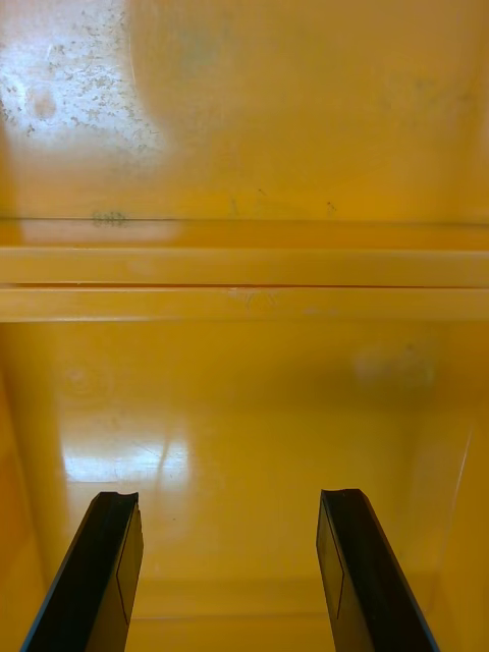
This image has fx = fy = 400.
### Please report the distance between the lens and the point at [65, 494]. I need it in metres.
Approx. 0.273 metres.

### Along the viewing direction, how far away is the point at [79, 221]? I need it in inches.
Approx. 8.5 inches.

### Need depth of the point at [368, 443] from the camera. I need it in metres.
Approx. 0.265 metres.

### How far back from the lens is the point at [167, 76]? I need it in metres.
Approx. 0.194 metres.

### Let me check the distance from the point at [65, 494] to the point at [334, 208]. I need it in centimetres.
Approx. 25.5 centimetres.

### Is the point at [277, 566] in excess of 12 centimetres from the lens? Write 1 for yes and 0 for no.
1

